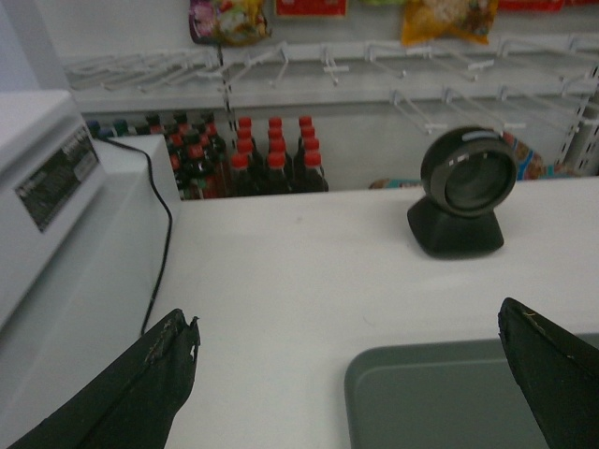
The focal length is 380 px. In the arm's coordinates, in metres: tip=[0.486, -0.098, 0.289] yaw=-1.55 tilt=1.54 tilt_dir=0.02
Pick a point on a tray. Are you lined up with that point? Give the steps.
Tray: at (430, 398)
Going straight down, the gripper lands: below the image
Gap right in the image ≈ 0.084 m
Gap up in the image ≈ 0.098 m
Image right, in the arm's axes = (cos(yaw), sin(yaw)) = (cos(-1.55), sin(-1.55)) = (0.021, -1.000)
Image up, in the arm's axes = (-sin(yaw), cos(yaw)) = (1.000, 0.021)
Move = gap right * image right + gap up * image up = 0.084 * (0.021, -1.000) + 0.098 * (1.000, 0.021) = (0.100, -0.082) m
Goal = tip + move = (0.486, -0.098) + (0.100, -0.082) = (0.586, -0.180) m
Length of the move = sqrt(0.100^2 + (-0.082)^2) = 0.129 m
Lined up (within 0.02 m)? 0.129 >= 0.02, so no
